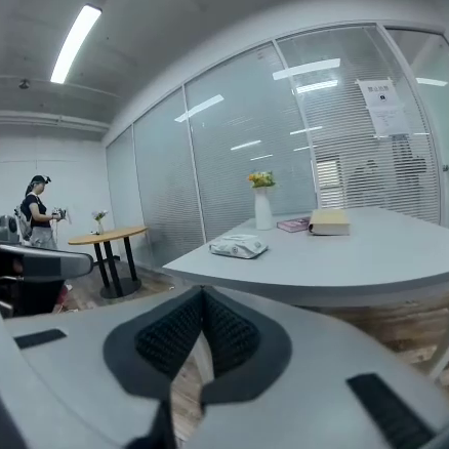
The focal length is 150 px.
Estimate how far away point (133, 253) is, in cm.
265.0
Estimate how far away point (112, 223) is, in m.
2.957
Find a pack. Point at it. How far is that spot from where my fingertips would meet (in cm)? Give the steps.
Where the fingertips would meet: at (194, 284), depth: about 10.7 cm
Pack: at (238, 247), depth: about 48.2 cm
Forward = object depth - fingertip depth = 48.2 - 10.7 = 37.5 cm
Right of the fingertips: about 11.8 cm
Down from the fingertips: about 6.1 cm
Total distance = sqrt(forward^2 + right^2 + down^2) = sqrt(37.5^2 + 11.8^2 + 6.1^2) = 39.8 cm
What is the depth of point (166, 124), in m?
1.806
